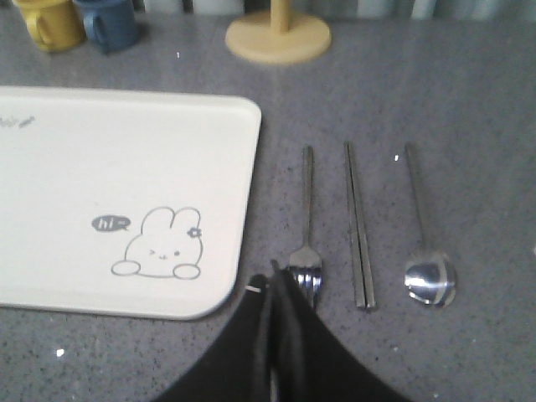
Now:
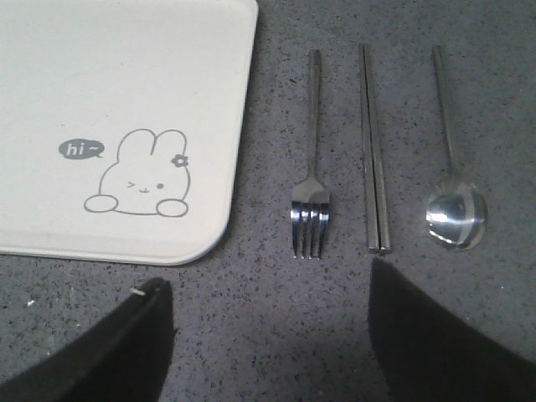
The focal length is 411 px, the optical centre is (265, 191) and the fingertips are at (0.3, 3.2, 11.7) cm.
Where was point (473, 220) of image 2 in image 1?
[446, 284]
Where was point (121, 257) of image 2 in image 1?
[141, 312]
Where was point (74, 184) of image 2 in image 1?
[104, 252]
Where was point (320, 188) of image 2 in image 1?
[313, 255]
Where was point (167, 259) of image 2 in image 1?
[181, 314]
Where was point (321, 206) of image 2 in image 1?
[314, 270]
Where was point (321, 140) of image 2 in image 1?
[314, 216]
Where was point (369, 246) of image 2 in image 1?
[357, 304]
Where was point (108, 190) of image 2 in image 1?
[132, 257]
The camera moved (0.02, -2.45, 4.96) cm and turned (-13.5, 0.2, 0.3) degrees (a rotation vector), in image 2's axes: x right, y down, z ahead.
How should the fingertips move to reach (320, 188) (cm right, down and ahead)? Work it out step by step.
Match in image 1: (313, 255)
Lens distortion: small
With the camera's turn undone = (313, 255) rotated by (13.5, -0.2, -0.3) degrees = (311, 157)
Parallax in y = 157 - 188 = -31 px
Pixels from centre = 157 - 191 = -34 px
Depth = (focal length * move down - pixels from centre * move ahead) / parallax = (411 * (-2.45) - (-34) * 4.96) / (-31) = (-1006.95 - (-168.64)) / (-31) = -838.31 / (-31) = 27.0 cm
Right of the camera = (x - centre x) * depth / focal length = (320 - 265) * 27.0 / 411 = 3.6 cm
Down from the camera = (y - centre y) * depth / focal length = (188 - 191) * 27.0 / 411 = -0.2 cm
Offset = (right, down, depth) - fingertips = (3.6, -0.2, 27.0) - (0.3, 3.2, 11.7) = (3.3, -3.4, 15.3) cm
Is that point where the fingertips would close? no
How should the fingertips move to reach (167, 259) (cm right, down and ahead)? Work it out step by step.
Match in image 1: (181, 314)
Lens distortion: small
With the camera's turn undone = (181, 314) rotated by (13.5, -0.2, -0.3) degrees = (183, 214)
Parallax in y = 214 - 259 = -45 px
Pixels from centre = 214 - 191 = 23 px
Depth = (focal length * move down - pixels from centre * move ahead) / parallax = (411 * (-2.45) - 23 * 4.96) / (-45) = (-1006.95 - 114.08) / (-45) = -1121.03 / (-45) = 24.9 cm
Right of the camera = (x - centre x) * depth / focal length = (167 - 265) * 24.9 / 411 = -5.9 cm
Down from the camera = (y - centre y) * depth / focal length = (259 - 191) * 24.9 / 411 = 4.1 cm
Offset = (right, down, depth) - fingertips = (-5.9, 4.1, 24.9) - (0.3, 3.2, 11.7) = (-6.2, 0.9, 13.2) cm
Is that point where the fingertips would close? no
